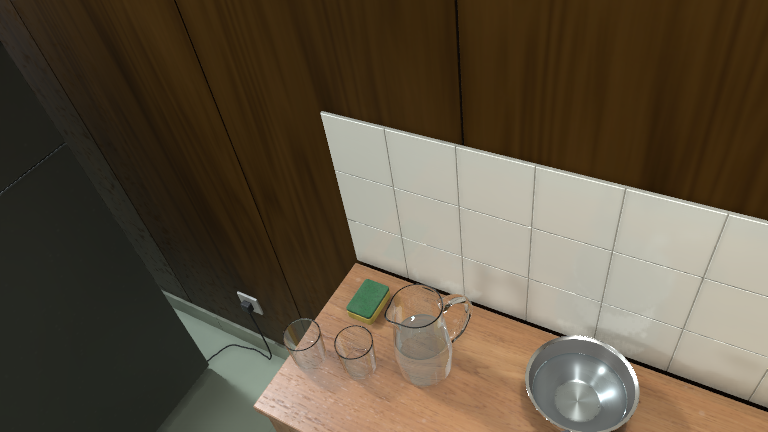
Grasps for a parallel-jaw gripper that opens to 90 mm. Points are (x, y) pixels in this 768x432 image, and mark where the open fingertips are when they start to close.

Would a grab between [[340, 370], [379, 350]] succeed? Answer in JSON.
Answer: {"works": false, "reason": "blocked"}

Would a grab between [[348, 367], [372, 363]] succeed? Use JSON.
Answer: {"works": false, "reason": "finger_hits_object"}

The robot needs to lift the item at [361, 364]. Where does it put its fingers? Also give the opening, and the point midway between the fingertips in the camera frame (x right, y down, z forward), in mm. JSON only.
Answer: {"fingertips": [[337, 362], [378, 359]], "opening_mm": 84, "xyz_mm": [-53, 294, 1247]}

